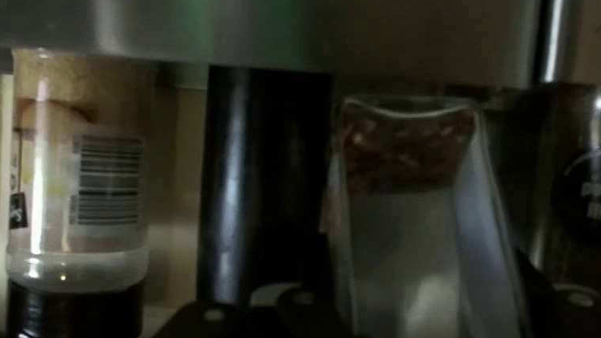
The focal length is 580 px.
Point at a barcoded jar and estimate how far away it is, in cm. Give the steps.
Location: (83, 94)
Opposite edges: (9, 197), (142, 202)
Size in pixels = √((142 − 9)² + (202 − 197)²) = 133 px
Real size ≈ 3.8 cm
Depth = focal length × real size / size in pixels = 580 × 3.8 / 133 = 16.6 cm
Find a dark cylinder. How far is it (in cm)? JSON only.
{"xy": [267, 104], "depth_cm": 16.3}
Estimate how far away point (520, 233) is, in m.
0.228
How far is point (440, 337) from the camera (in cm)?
14.3
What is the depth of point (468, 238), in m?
0.150
